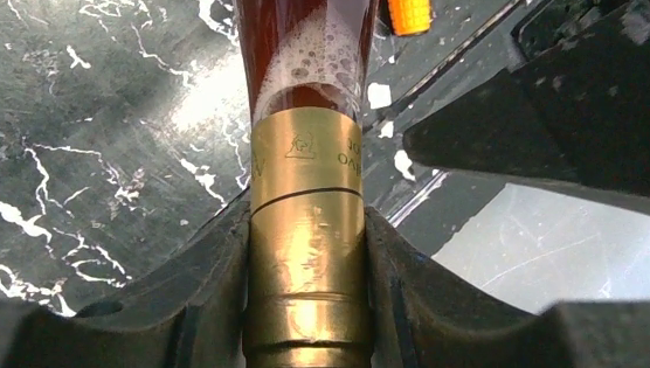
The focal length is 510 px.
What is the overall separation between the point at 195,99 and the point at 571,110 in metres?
0.239

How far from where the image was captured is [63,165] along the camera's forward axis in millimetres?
301

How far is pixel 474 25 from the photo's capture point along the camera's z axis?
37.9 cm

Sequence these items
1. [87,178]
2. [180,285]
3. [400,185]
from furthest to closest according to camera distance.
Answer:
[400,185], [87,178], [180,285]

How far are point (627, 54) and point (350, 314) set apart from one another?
0.098 metres

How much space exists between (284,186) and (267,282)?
0.022m

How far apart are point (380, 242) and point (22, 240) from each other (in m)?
0.279

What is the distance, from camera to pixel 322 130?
4.81 inches

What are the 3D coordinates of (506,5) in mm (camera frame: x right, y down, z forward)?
(140, -138, 384)

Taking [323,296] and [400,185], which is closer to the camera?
[323,296]

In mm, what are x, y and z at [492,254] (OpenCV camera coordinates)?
(147, 61, 451)

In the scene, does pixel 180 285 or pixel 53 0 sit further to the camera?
pixel 53 0

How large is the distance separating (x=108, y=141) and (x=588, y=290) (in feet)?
1.532

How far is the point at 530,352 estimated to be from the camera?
40mm

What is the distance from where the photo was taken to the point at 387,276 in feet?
0.309

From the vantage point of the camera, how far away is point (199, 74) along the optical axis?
1.030 feet

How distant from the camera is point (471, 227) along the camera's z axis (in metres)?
0.433

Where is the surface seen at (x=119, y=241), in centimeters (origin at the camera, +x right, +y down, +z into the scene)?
(-13.4, 3.7, 32.9)

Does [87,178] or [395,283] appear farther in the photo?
[87,178]

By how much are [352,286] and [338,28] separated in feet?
0.217

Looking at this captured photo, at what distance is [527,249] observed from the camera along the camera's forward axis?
1.526ft

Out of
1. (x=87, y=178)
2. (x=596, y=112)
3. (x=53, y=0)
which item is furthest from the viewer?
(x=87, y=178)

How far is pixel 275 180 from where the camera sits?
0.119 metres
